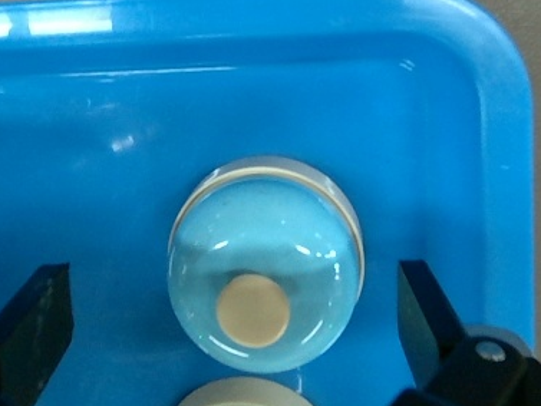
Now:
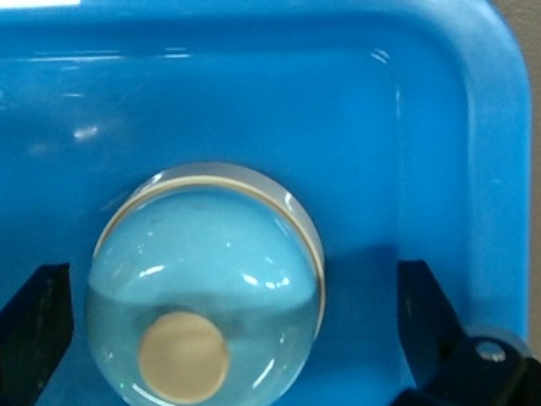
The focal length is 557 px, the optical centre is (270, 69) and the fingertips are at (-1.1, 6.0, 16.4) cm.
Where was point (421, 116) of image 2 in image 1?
[441, 116]
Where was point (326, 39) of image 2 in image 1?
[360, 52]
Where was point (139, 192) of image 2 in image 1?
[206, 183]
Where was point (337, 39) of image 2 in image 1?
[370, 51]
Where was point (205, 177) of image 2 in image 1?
[260, 168]
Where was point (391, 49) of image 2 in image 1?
[415, 59]
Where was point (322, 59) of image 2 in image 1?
[356, 68]
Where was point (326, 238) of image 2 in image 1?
[362, 218]
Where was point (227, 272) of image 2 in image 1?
[284, 244]
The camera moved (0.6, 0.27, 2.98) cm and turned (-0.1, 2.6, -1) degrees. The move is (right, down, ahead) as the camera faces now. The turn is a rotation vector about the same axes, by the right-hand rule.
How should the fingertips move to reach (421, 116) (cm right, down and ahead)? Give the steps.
Same point in image 1: (441, 116)
Lens distortion: small
Corrected for the turn = (441, 116) rotated by (0.1, -2.6, 1) degrees = (413, 117)
Parallax in x = 413 - 421 = -8 px, too small to triangulate
Depth by eye ≈ 14.6 cm
Right of the camera = (x - centre x) × depth / focal length = (421 - 270) × 14.6 / 557 = 4.0 cm
Down from the camera = (y - centre y) × depth / focal length = (116 - 69) × 14.6 / 557 = 1.2 cm
Offset = (right, down, depth) - fingertips = (4.0, 1.2, 14.6) - (-1.1, 6.0, 16.4) = (5.1, -4.8, -1.8) cm
Would the fingertips close on that exact spot? no
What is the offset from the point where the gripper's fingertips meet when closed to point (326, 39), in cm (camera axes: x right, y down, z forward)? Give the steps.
Same point in image 1: (360, 52)
Lens distortion: small
Corrected for the turn = (360, 52) rotated by (0.1, -2.6, 1) degrees = (335, 52)
Parallax in y = 52 - 39 = 13 px
Pixels from centre = 52 - 69 = -17 px
Depth = (focal length × move down - pixels from centre × move ahead) / parallax = (557 × 0.27 - (-17) × 2.98) / 13 = (150.39 - (-50.66)) / 13 = 201.05 / 13 = 15.5 cm
Right of the camera = (x - centre x) × depth / focal length = (326 - 270) × 15.5 / 557 = 1.6 cm
Down from the camera = (y - centre y) × depth / focal length = (39 - 69) × 15.5 / 557 = -0.8 cm
Offset = (right, down, depth) - fingertips = (1.6, -0.8, 15.5) - (-1.1, 6.0, 16.4) = (2.7, -6.8, -0.9) cm
Would the fingertips close on that exact spot? no
